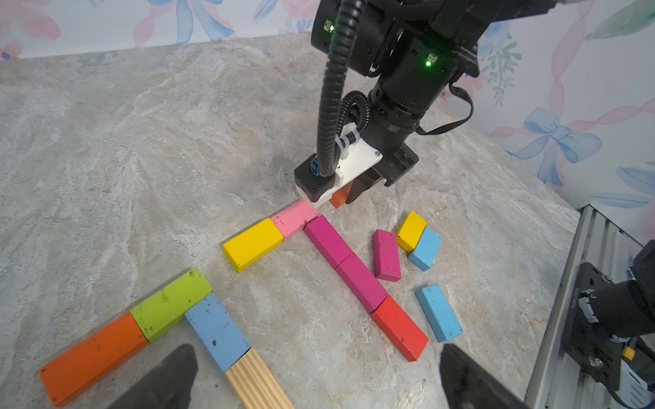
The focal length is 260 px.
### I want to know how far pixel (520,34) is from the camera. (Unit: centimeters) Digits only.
56.1

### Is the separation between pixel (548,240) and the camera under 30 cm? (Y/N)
N.

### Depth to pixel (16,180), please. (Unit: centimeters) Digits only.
25.2

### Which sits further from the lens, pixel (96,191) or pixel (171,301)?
pixel (96,191)

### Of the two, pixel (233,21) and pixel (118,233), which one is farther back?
pixel (233,21)

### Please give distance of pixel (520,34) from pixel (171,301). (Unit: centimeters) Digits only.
76.7

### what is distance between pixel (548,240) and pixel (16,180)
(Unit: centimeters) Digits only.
75.4

